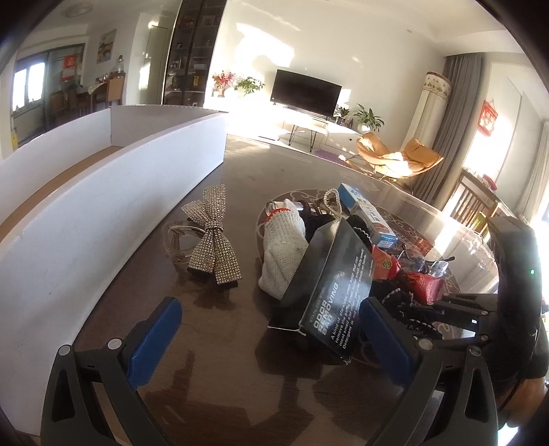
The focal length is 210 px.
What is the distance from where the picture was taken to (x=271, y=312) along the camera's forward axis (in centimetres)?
19.3

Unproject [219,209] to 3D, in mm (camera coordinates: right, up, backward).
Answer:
(-48, 26, -196)

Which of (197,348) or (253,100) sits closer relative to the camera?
(197,348)

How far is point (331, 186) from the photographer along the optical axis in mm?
451

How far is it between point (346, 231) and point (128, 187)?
0.645ft

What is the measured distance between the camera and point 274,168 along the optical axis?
17.94 inches

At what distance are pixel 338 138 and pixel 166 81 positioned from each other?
284.9cm

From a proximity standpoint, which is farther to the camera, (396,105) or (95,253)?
(396,105)

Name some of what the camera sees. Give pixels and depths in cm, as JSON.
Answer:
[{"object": "rhinestone bow", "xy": [213, 236], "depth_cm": 18.4}, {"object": "long white open box", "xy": [102, 191], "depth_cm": 12.1}, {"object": "black box", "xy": [329, 284], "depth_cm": 14.4}]

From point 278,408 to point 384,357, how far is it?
0.10 metres

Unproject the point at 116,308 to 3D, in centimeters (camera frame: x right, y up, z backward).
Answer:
(-14.2, -6.6, -15.1)

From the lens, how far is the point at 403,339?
0.07 meters

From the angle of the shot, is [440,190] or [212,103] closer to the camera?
[440,190]

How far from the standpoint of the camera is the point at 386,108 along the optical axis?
2195 mm

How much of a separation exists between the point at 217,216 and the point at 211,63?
3329 millimetres

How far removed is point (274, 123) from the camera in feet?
8.37

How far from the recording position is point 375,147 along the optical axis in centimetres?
192.2

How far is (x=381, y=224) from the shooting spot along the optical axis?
11.76 inches
